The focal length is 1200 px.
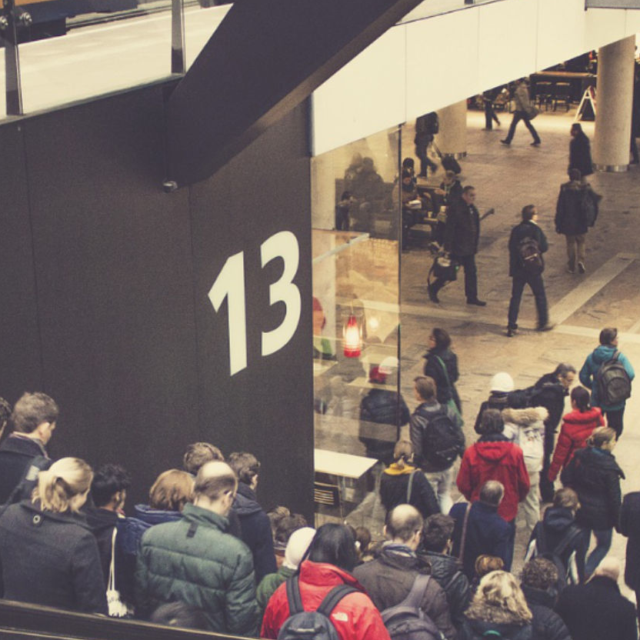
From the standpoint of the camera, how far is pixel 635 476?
11.0m

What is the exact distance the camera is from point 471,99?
32.0 metres

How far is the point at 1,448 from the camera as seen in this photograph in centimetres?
520

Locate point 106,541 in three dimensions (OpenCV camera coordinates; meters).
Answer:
(-0.91, 0.94, 5.12)

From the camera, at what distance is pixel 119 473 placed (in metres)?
5.32

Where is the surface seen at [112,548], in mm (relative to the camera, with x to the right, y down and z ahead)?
(-882, 971, 5129)

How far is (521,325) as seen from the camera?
1525cm

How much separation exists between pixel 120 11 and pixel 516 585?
171 inches

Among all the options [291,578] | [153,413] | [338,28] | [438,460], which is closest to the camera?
[291,578]

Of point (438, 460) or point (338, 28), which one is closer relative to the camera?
point (338, 28)

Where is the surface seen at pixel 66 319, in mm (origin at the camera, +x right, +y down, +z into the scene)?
(-1467, -2, 6976)

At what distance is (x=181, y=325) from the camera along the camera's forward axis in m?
8.04

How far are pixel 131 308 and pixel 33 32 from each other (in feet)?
5.81

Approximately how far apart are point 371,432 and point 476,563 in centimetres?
452

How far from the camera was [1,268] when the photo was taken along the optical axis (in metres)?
6.41

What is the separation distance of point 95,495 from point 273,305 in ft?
13.0

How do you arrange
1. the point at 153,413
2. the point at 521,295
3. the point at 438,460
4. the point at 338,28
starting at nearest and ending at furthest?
1. the point at 338,28
2. the point at 153,413
3. the point at 438,460
4. the point at 521,295

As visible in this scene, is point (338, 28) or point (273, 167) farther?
point (273, 167)

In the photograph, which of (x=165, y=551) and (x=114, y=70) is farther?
(x=114, y=70)

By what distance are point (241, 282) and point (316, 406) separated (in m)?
1.95

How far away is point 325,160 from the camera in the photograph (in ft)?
33.2

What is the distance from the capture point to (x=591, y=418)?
366 inches

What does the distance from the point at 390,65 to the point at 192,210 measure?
244 cm
